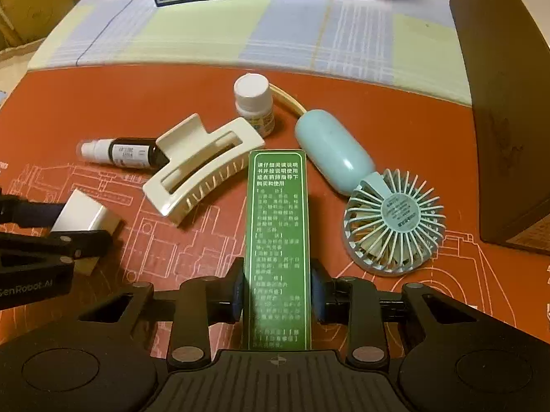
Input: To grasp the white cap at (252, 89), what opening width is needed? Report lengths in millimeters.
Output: 25 mm
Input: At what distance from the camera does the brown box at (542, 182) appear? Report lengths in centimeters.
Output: 12.3 cm
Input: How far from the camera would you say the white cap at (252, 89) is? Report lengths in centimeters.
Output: 20.0 cm
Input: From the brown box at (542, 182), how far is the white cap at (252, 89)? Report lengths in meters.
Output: 0.191 m
